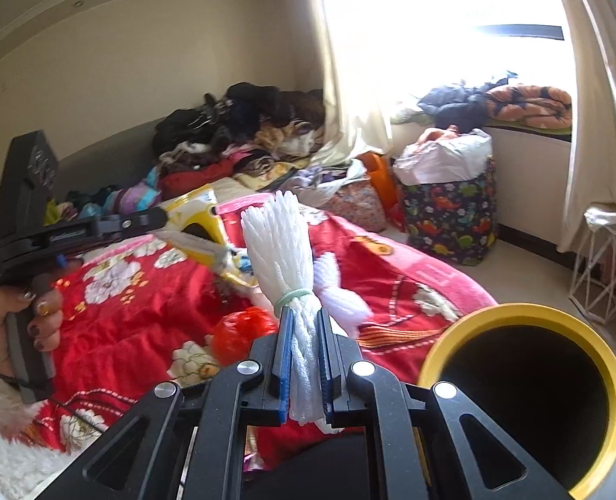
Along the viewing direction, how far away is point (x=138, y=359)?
29.6 cm
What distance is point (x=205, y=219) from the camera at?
22.2 cm
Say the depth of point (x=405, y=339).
28.5 cm
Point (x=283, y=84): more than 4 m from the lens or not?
no
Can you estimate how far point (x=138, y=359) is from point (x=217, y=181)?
145.5 cm
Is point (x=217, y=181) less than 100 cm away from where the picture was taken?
no
